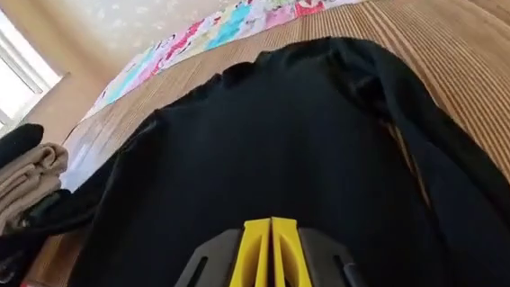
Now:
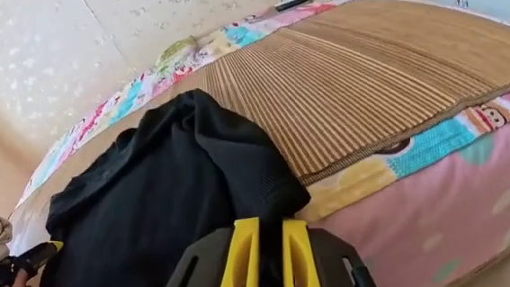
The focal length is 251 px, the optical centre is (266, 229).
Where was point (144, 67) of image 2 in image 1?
out of view
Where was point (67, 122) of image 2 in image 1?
[154, 35]
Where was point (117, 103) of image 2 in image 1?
[217, 25]
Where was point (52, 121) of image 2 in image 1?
[138, 32]
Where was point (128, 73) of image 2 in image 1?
out of view
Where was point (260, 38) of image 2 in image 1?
out of view
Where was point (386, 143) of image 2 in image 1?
out of view
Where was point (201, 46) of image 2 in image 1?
out of view
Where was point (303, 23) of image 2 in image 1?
out of view
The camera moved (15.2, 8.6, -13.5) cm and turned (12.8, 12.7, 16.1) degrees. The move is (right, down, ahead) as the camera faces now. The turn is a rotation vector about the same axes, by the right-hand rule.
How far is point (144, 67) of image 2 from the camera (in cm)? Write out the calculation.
Same point in image 1: out of view, so can't triangulate
Depth by eye ≈ 134.5 cm
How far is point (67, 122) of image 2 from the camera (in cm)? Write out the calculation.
Same point in image 1: (154, 35)
Lens distortion: too large to triangulate
Depth by eye ≈ 141.7 cm
